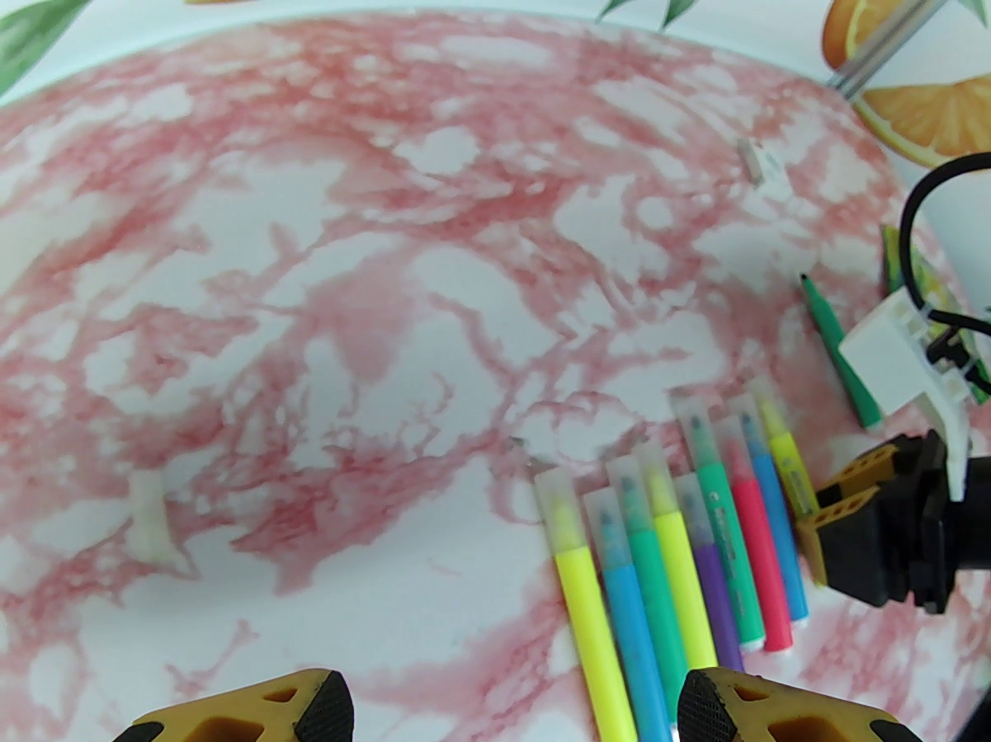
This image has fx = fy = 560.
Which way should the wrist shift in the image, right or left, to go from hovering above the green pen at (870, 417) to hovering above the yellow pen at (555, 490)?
left
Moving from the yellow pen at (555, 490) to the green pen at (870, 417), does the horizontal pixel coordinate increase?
yes
